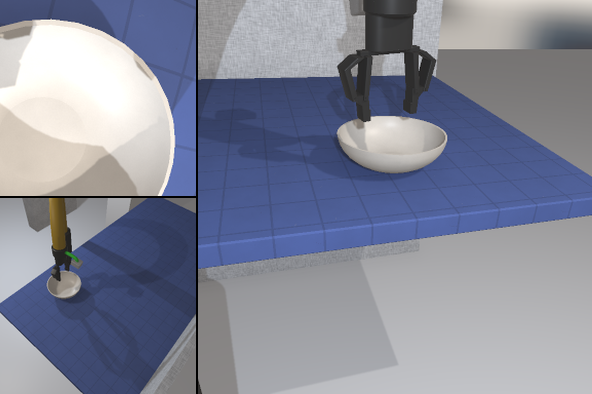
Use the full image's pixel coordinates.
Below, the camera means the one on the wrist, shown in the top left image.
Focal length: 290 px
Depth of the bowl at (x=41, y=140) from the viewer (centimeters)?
20.0 cm
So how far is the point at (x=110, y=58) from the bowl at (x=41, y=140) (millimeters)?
77 mm
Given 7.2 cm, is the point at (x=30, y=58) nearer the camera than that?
no
